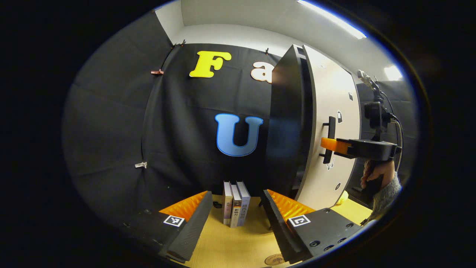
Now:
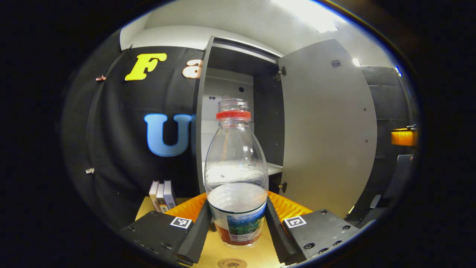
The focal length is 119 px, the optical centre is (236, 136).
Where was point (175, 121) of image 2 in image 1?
[247, 122]
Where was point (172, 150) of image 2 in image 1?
[241, 150]
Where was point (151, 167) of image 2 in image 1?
[216, 166]
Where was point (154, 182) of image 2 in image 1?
[225, 182]
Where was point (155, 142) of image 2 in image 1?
[224, 141]
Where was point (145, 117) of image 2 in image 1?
[217, 116]
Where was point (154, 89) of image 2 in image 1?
[224, 88]
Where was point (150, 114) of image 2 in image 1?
[222, 113]
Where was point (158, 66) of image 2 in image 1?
[225, 65]
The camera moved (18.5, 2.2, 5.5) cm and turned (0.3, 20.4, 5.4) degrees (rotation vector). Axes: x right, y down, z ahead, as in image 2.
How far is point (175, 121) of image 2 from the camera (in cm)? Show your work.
Match in image 1: (247, 122)
Lens distortion: too large to triangulate
Estimated depth ≈ 69.6 cm
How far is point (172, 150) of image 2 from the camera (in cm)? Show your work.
Match in image 1: (241, 150)
Lens distortion: too large to triangulate
Estimated depth ≈ 68.7 cm
